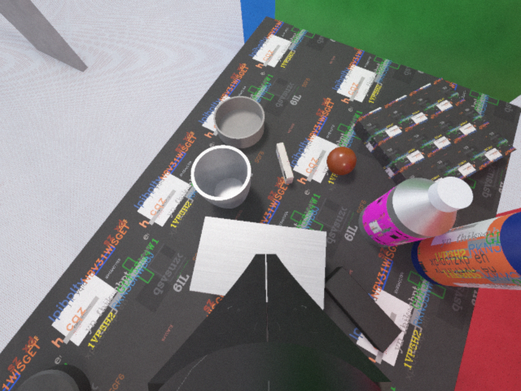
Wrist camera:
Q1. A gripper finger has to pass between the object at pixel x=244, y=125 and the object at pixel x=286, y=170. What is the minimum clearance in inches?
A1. 1.4

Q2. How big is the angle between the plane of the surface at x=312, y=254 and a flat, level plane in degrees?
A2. 0

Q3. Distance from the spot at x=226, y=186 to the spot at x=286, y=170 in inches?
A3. 3.7

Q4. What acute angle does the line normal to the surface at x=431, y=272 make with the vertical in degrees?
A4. 90

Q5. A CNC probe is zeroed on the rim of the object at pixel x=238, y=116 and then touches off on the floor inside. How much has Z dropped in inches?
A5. 1.1

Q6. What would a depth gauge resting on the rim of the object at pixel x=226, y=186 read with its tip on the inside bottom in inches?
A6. 2.9

